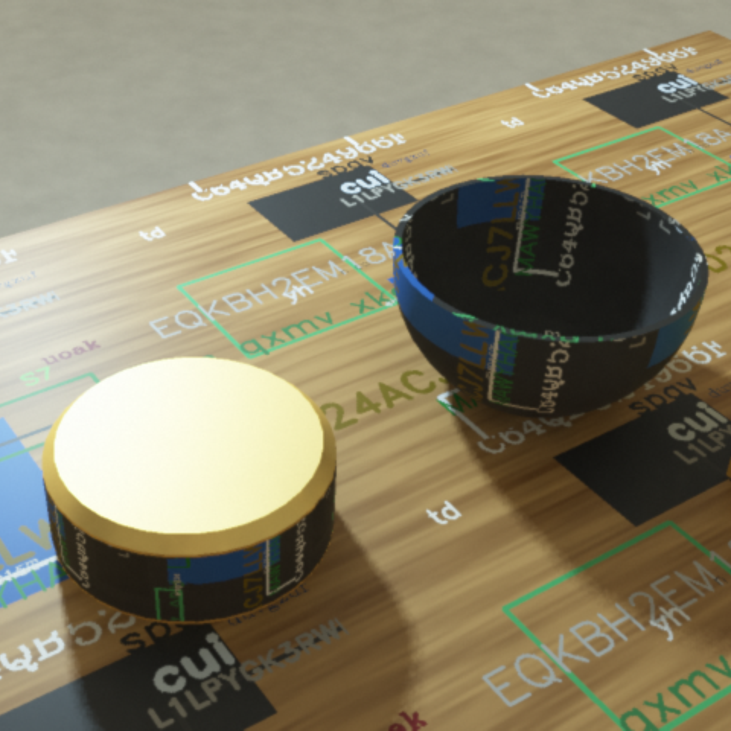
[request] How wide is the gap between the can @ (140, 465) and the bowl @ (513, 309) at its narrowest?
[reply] about 47 mm
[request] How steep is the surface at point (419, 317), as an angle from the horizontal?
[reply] about 83°
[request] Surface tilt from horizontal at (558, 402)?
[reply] about 62°
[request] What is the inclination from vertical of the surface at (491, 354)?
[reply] about 6°
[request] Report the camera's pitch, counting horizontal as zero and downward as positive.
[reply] about 37°
